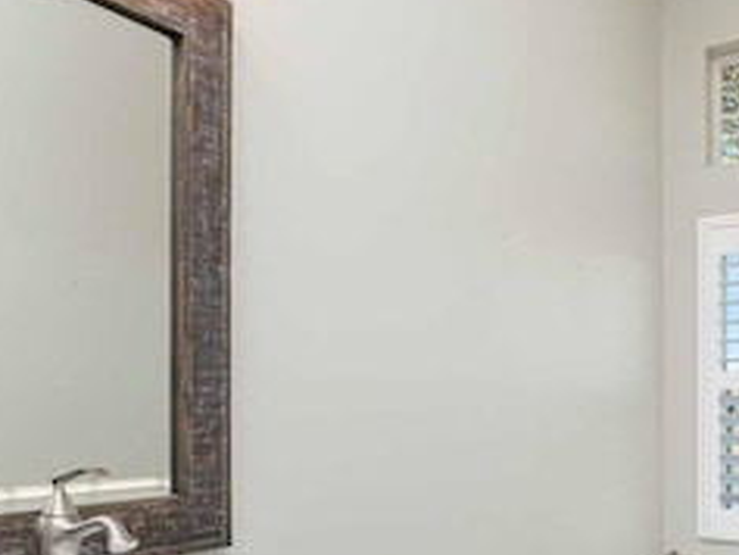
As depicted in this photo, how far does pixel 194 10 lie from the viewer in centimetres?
164

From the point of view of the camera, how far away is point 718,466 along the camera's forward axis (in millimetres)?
2989

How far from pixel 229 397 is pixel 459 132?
3.26 ft

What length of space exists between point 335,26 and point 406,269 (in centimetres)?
52

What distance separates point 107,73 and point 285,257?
0.42 meters

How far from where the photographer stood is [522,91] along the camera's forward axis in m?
2.51

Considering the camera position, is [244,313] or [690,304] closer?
[244,313]

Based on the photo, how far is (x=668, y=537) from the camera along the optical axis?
3052mm

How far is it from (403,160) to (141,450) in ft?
2.99

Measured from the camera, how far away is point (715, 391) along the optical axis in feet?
10.0

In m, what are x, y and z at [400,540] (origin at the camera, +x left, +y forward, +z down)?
(-0.07, 1.89, 0.59)

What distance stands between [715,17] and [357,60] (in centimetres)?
197

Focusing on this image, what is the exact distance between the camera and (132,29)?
158cm

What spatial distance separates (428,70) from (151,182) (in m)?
0.85

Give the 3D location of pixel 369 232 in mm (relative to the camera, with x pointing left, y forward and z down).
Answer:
(-18, 1939, -88)

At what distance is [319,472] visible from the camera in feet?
5.74

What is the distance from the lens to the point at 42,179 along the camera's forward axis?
1456 millimetres

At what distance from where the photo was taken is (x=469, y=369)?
215cm

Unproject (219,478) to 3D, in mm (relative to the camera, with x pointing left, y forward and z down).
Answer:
(246, 1547, 356)
